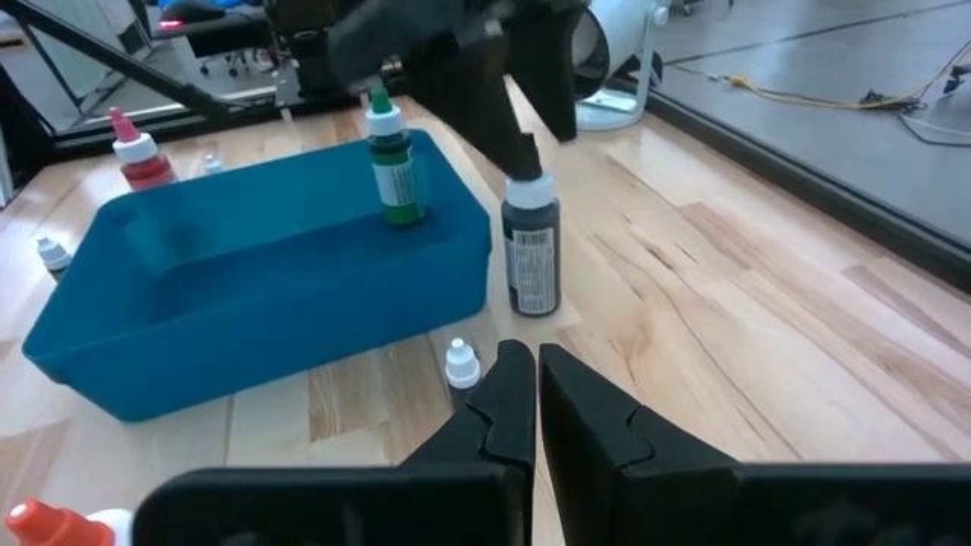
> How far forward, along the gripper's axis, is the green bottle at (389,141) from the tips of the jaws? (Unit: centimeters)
about 29.6 centimeters
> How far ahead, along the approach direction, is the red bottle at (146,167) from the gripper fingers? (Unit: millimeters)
about 303 millimeters
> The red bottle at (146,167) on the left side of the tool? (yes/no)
yes
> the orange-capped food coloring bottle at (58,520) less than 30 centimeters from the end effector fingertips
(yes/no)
yes
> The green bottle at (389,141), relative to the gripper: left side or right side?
left
